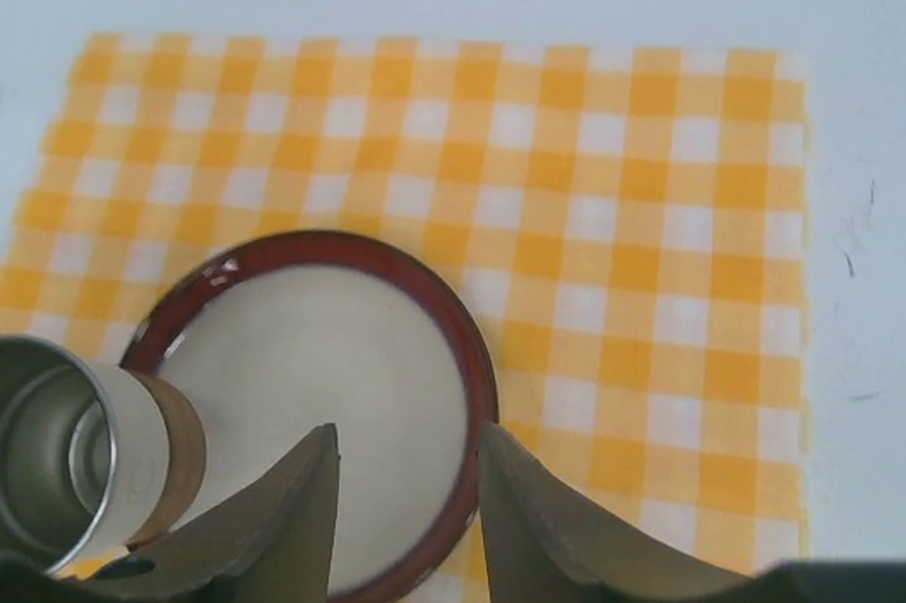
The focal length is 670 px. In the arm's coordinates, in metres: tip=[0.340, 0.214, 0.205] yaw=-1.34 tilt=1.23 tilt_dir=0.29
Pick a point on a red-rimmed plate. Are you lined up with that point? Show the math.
Red-rimmed plate: at (298, 329)
Going straight down, the gripper lands at: (475, 528)
Error right in the picture ~ -0.090 m
Error up in the picture ~ 0.103 m
Picture right, in the arm's axes = (cos(yaw), sin(yaw)) = (cos(-1.34), sin(-1.34)) = (0.229, -0.973)
Picture up, in the arm's axes = (-sin(yaw), cos(yaw)) = (0.973, 0.229)
Move = error right * picture right + error up * picture up = -0.090 * (0.229, -0.973) + 0.103 * (0.973, 0.229) = (0.080, 0.111) m
Target = tip + move = (0.340, 0.214) + (0.080, 0.111) = (0.420, 0.325) m
Distance to move = sqrt(0.080**2 + 0.111**2) = 0.137 m
Lined up (within 0.02 m)? 0.137 >= 0.02, so no
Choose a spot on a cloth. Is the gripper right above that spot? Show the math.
Cloth: at (603, 199)
Going straight down, the gripper lands at: (475, 528)
Error right in the picture ~ 0.076 m
Error up in the picture ~ 0.169 m
Picture right, in the arm's axes = (cos(yaw), sin(yaw)) = (cos(-1.34), sin(-1.34)) = (0.229, -0.973)
Picture up, in the arm's axes = (-sin(yaw), cos(yaw)) = (0.973, 0.229)
Move = error right * picture right + error up * picture up = 0.076 * (0.229, -0.973) + 0.169 * (0.973, 0.229) = (0.182, -0.035) m
Target = tip + move = (0.340, 0.214) + (0.182, -0.035) = (0.522, 0.179) m
Distance to move = sqrt(0.182**2 + (-0.035)**2) = 0.185 m
Lined up (within 0.02 m)? 0.185 >= 0.02, so no
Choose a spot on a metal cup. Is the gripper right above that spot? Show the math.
Metal cup: at (93, 465)
Going straight down, the gripper lands at: (475, 528)
Error right in the picture ~ -0.151 m
Error up in the picture ~ 0.020 m
Picture right, in the arm's axes = (cos(yaw), sin(yaw)) = (cos(-1.34), sin(-1.34)) = (0.229, -0.973)
Picture up, in the arm's axes = (-sin(yaw), cos(yaw)) = (0.973, 0.229)
Move = error right * picture right + error up * picture up = -0.151 * (0.229, -0.973) + 0.020 * (0.973, 0.229) = (-0.015, 0.152) m
Target = tip + move = (0.340, 0.214) + (-0.015, 0.152) = (0.325, 0.366) m
Distance to move = sqrt((-0.015)**2 + 0.152**2) = 0.153 m
Lined up (within 0.02 m)? 0.153 >= 0.02, so no
